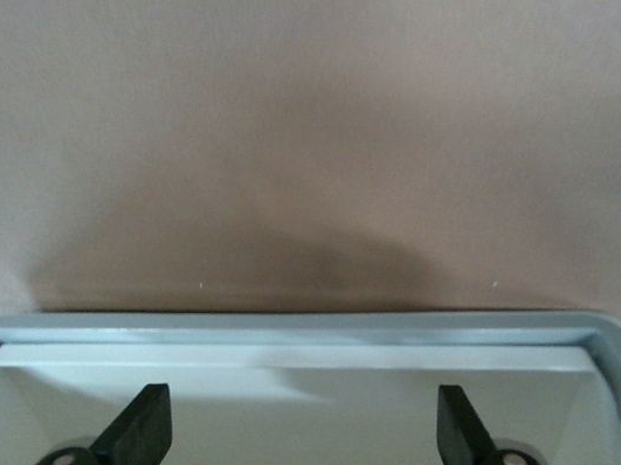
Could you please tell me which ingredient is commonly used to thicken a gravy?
Flour or cornstarch.

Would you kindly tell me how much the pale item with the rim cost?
I can't tell from the photo.

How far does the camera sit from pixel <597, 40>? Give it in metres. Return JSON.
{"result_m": 0.132}

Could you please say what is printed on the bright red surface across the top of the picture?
The surface across the top is actually brownish beige rather than bright red, and I don't see any print on it.

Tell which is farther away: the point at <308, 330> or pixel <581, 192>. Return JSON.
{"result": "point at <308, 330>"}

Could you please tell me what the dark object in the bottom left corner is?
It appears to be one of the gripper's black fingers.

